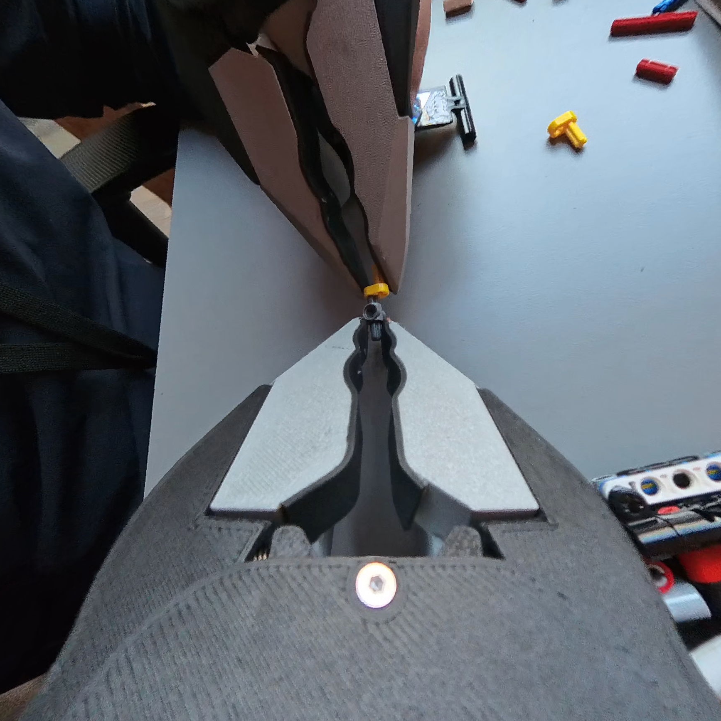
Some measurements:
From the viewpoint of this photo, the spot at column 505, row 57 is 172 mm away.
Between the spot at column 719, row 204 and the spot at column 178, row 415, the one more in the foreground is the spot at column 719, row 204.
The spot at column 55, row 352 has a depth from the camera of 198 mm.
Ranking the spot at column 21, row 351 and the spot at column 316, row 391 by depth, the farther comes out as the spot at column 21, row 351.
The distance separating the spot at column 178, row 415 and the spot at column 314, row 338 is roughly 96 mm.
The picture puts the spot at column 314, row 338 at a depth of 176 mm.
